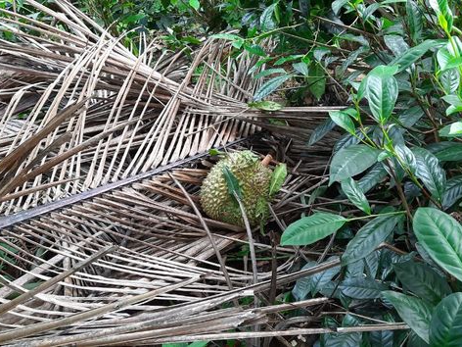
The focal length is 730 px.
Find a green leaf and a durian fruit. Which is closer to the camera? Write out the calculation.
Green leaf: at (447, 244), depth ≈ 94.7 cm
Durian fruit: at (249, 189), depth ≈ 166.7 cm
Comparison: 94.7 < 166.7
Closer: green leaf
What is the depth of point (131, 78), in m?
1.896
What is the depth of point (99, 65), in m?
1.901
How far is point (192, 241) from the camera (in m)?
1.602
